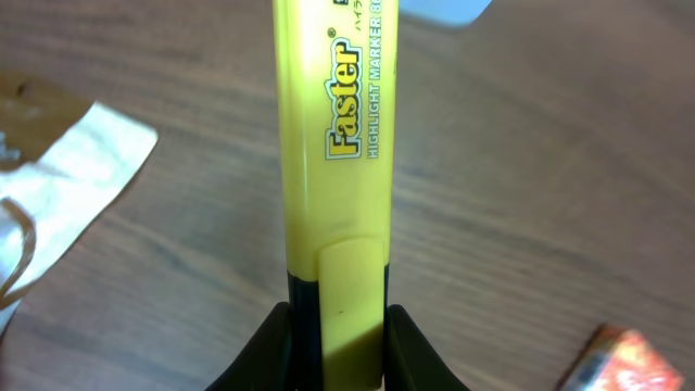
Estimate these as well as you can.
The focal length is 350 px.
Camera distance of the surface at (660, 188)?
~309 mm

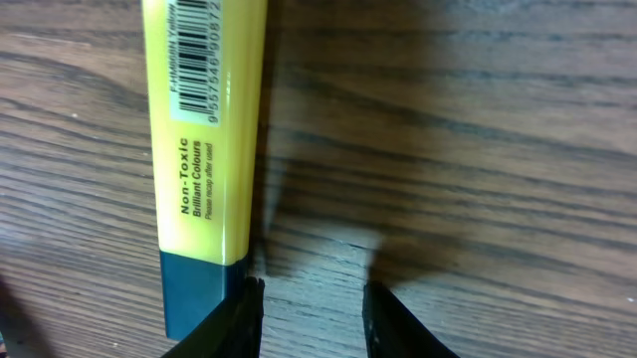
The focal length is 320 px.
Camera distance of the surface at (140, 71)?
~85 mm

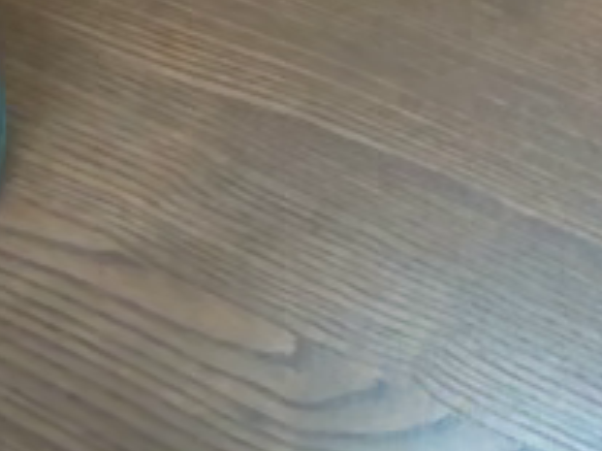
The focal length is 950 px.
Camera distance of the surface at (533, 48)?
~432 mm

